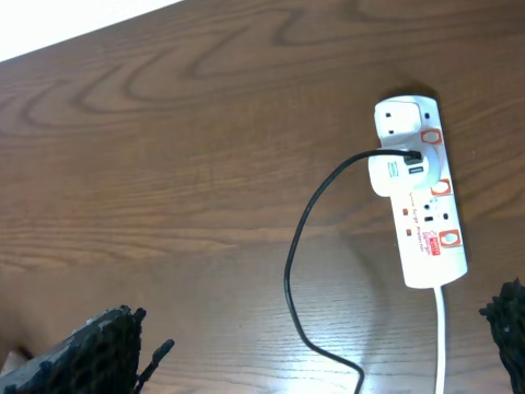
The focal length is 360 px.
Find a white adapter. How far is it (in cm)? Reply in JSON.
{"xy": [413, 181], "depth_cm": 35.0}
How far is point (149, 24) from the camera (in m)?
0.51
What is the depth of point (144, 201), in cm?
50.2
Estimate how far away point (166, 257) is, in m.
0.49
